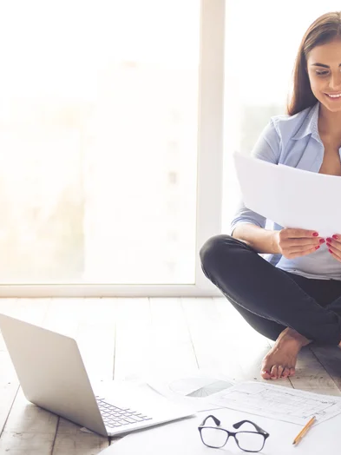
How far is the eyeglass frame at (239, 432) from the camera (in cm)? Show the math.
Edge pixels: (197, 427), (267, 438)
Real size across the view ≈ 14.2 cm
Size in the image = sqrt((267 - 197)^2 + (438 - 427)^2) = 71 px
Focal length ≈ 770 px
Depth = focal length * real size / size in the image = 770 * 14.2 / 71 = 154.0 cm
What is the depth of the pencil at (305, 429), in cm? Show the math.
Edge pixels: (315, 416), (293, 445)
Real size across the view ≈ 7.5 cm
Size in the image = sqrt((315 - 293)^2 + (445 - 416)^2) = 36 px
Depth = focal length * real size / size in the image = 770 * 7.5 / 36 = 160.4 cm
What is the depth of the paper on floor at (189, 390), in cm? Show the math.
Edge pixels: (148, 386), (219, 406)
Real size across the view ≈ 18.3 cm
Size in the image = sqrt((219 - 148)^2 + (406 - 386)^2) = 74 px
Depth = focal length * real size / size in the image = 770 * 18.3 / 74 = 190.4 cm
